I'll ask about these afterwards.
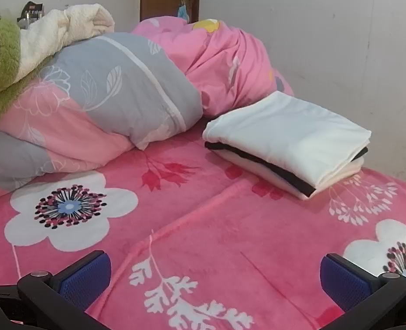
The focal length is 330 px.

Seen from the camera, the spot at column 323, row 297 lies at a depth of 371 mm.
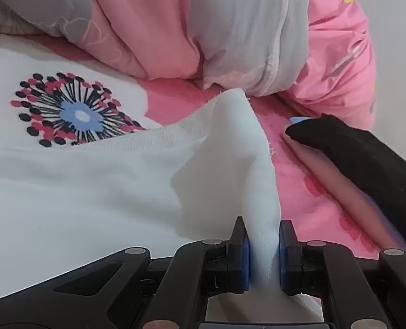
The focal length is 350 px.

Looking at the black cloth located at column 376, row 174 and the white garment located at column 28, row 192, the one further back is the black cloth.
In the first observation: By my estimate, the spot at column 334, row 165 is 557 mm from the camera.
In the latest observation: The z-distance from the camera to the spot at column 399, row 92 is 1278 mm.
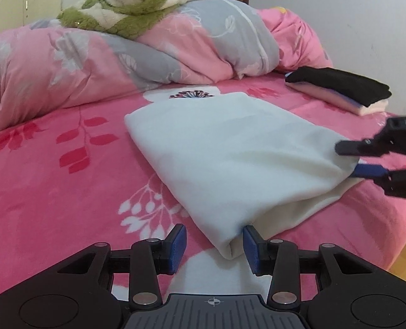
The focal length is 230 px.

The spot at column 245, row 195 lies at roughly 178 mm from the camera.
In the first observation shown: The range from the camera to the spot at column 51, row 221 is 511 mm.
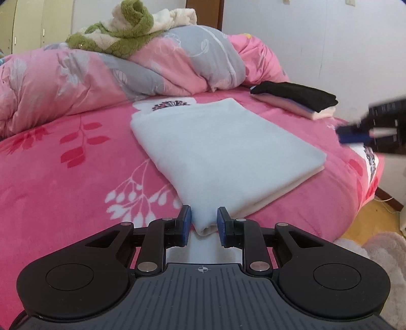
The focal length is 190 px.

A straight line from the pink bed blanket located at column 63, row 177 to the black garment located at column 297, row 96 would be 656 mm long.
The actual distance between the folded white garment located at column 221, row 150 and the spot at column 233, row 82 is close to 574 mm.
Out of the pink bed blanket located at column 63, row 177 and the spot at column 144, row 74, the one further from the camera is the spot at column 144, row 74.
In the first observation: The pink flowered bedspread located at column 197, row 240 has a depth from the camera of 478 mm.
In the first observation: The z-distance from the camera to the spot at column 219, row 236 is 488 mm.
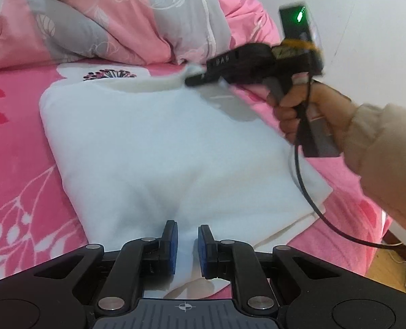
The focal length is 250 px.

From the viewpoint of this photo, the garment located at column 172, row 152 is 202 mm away.
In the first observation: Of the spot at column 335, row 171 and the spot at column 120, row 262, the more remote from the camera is the spot at column 335, row 171.
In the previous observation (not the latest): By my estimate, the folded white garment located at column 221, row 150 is 241 mm from the camera.
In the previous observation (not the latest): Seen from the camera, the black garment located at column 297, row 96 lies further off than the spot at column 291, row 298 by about 503 mm.
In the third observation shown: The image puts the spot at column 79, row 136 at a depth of 370 mm.
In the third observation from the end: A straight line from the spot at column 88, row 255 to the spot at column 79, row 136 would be 342 mm long.
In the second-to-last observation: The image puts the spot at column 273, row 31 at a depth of 1336 mm.
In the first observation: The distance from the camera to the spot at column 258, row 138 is 613 mm.
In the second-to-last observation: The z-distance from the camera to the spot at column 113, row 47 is 405 mm.
